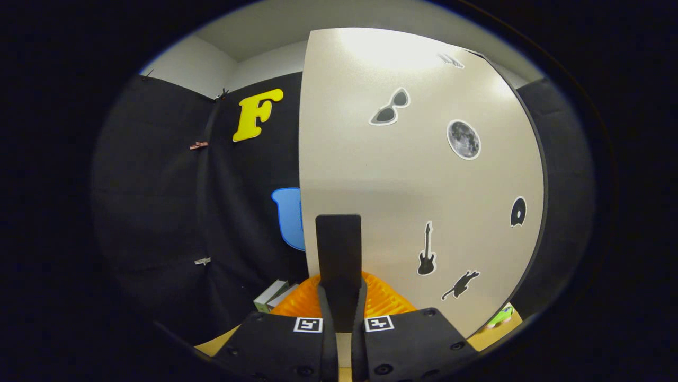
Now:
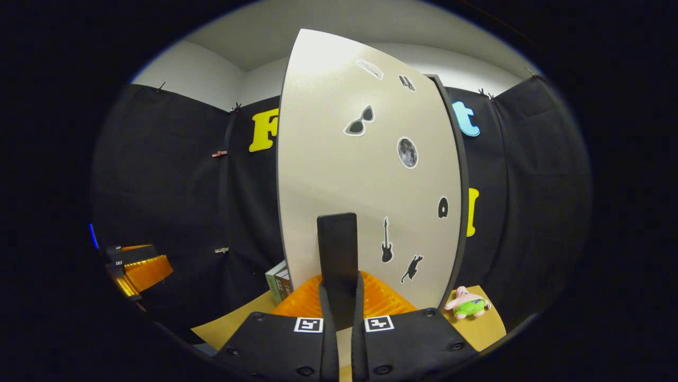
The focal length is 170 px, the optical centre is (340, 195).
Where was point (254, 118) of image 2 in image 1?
[241, 103]
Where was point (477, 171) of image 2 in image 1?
hidden
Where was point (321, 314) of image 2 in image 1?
on the gripper
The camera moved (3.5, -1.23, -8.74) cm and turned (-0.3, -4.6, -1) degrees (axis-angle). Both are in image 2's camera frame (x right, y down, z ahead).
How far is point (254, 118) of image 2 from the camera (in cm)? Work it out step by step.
Match in image 1: (241, 103)
Lens distortion: too large to triangulate
Estimated depth ≈ 59.9 cm
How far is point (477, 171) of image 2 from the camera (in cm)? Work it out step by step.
Match in image 1: hidden, so can't triangulate
Estimated depth ≈ 50.8 cm
